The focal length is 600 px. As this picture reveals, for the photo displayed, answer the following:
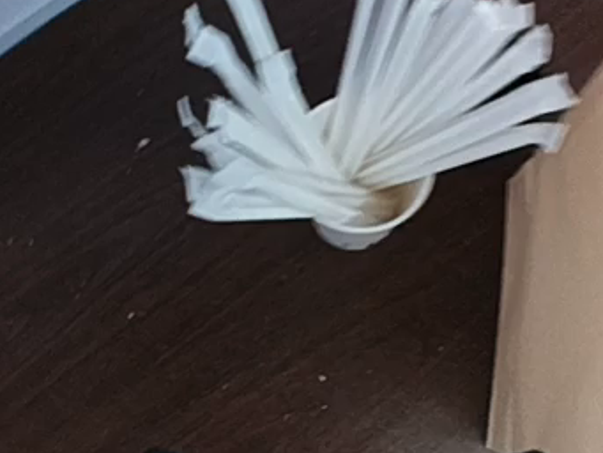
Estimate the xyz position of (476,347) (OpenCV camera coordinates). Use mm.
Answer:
(129, 92, 425)

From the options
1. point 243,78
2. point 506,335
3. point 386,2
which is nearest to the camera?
point 243,78

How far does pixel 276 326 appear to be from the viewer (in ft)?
1.43

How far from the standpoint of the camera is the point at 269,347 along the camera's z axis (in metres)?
0.43

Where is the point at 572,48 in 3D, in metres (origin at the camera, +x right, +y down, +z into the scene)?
(0.246, -0.159, 0.485)

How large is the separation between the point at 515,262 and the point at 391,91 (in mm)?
166

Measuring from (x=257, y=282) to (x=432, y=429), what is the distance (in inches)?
6.68

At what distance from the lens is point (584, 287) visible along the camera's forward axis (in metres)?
0.28

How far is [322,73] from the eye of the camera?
0.49 m

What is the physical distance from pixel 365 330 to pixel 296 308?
0.175 ft

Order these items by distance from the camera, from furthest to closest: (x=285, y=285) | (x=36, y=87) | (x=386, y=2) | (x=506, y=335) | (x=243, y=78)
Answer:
(x=36, y=87) > (x=285, y=285) > (x=506, y=335) > (x=386, y=2) > (x=243, y=78)

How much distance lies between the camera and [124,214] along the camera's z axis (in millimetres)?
465

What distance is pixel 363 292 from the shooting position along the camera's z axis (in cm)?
44.1

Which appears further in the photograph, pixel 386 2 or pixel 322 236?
pixel 322 236

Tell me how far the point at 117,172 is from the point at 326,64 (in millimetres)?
197

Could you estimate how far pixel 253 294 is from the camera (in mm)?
444

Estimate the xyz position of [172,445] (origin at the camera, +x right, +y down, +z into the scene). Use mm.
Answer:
(-97, 163, 418)

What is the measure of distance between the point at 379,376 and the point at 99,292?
0.22m

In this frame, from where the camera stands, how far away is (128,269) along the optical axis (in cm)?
45.3

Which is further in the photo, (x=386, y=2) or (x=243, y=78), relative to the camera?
(x=386, y=2)

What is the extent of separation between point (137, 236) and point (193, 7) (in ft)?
0.71

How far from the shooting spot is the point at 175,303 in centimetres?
44.5
